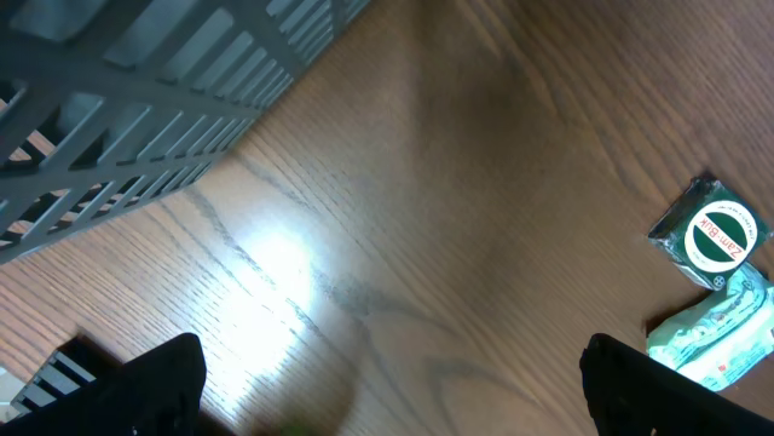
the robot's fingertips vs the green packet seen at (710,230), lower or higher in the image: Lower.
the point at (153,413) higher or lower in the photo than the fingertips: Lower.
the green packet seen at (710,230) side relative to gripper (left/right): Right.
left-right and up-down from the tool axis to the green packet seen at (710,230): Right 24.5 cm; down 6.7 cm.
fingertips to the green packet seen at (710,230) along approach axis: 19.3 cm.
